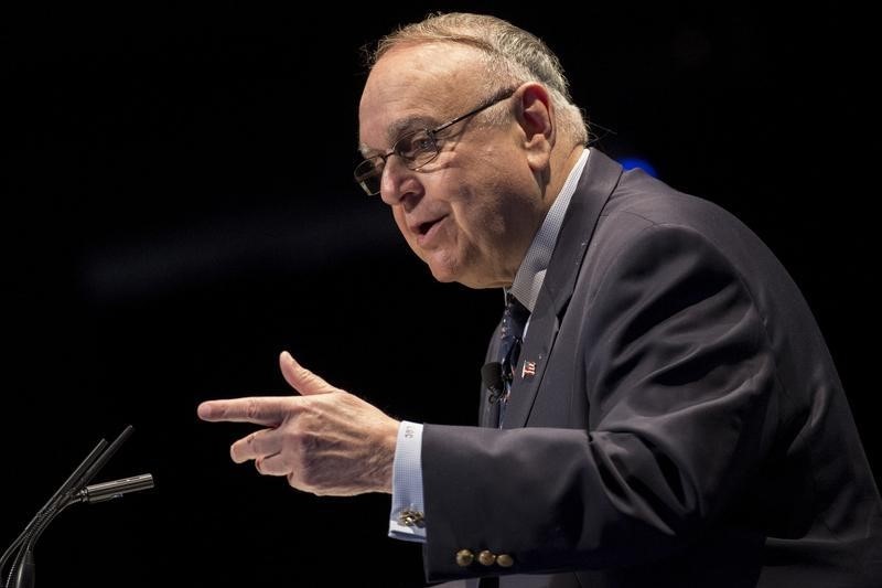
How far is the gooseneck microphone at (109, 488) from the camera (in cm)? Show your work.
Edges: (74, 498), (154, 481)
Actual size parallel to the image plane ~ 8.5 cm
Size in pixels = sqrt((154 - 74)**2 + (498 - 481)**2) = 82 px
Focal length ~ 4210 px
Distance from the camera = focal length * actual size / size in pixels = 4210 * 8.5 / 82 = 436.4 cm
